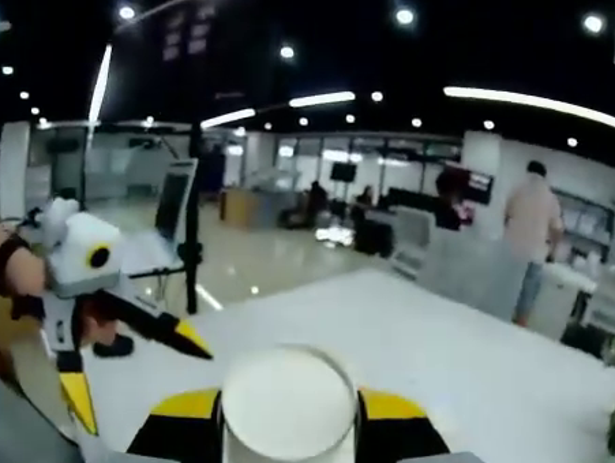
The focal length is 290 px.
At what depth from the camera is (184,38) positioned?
0.56 meters

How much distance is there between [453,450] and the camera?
332 millimetres

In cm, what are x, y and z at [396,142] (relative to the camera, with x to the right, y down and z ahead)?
(176.5, -178.5, 540.9)

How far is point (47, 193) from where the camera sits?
13.471 feet

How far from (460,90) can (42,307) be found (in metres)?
3.96

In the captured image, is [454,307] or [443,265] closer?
[454,307]

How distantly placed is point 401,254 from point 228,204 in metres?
3.82

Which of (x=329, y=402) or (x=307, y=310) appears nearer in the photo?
(x=329, y=402)

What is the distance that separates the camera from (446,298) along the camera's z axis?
3.475 feet

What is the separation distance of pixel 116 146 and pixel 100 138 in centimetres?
42.4

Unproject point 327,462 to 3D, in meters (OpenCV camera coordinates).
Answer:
(0.010, 0.086, 0.084)

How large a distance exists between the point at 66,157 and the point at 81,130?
25.10 inches

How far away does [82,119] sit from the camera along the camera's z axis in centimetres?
425.9

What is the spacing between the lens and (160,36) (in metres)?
0.58

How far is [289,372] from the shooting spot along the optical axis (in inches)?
4.21

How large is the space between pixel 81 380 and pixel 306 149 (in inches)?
227.66

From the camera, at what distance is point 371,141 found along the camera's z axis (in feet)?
18.11

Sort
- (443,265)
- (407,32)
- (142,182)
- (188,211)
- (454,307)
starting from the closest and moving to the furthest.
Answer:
(188,211)
(454,307)
(443,265)
(407,32)
(142,182)

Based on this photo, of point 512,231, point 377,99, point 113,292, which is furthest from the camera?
point 377,99

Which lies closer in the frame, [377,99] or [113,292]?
[113,292]

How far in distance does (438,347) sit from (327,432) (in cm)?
72.0

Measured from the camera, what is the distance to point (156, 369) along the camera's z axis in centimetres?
45.5

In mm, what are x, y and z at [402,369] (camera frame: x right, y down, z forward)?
(219, 300, 569)
